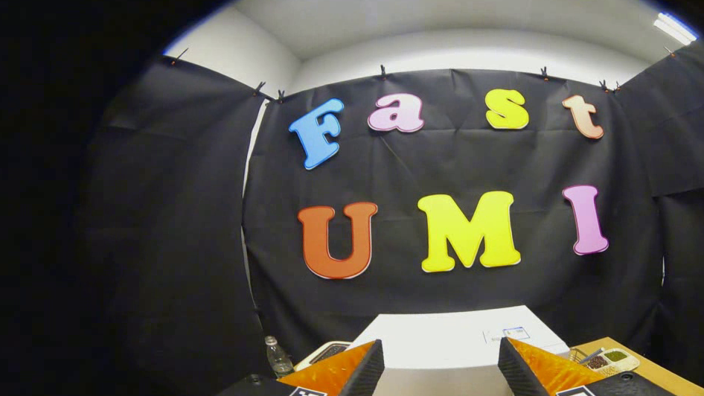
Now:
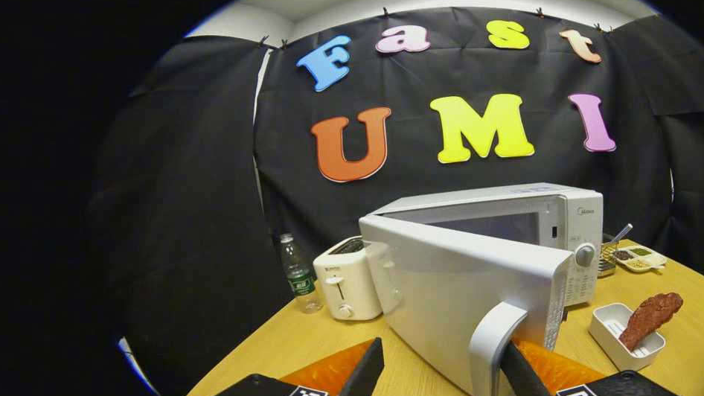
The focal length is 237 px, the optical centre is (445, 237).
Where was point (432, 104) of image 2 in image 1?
[420, 203]
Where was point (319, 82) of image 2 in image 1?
[309, 158]
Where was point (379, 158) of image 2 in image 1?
[364, 260]
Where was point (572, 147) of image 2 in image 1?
[561, 252]
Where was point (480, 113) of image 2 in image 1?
[468, 216]
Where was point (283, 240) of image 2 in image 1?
[268, 341]
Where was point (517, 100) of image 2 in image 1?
[508, 198]
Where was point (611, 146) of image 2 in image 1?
[602, 246]
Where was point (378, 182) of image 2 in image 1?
[362, 283]
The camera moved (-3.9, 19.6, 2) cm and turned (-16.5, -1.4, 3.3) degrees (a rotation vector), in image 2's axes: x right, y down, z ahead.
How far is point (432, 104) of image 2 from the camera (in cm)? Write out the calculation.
Match in image 1: (420, 203)
Lens distortion: too large to triangulate
Estimated depth ≈ 78.7 cm
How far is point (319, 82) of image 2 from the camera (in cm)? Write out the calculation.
Match in image 1: (309, 158)
Lens distortion: too large to triangulate
Estimated depth ≈ 70.9 cm
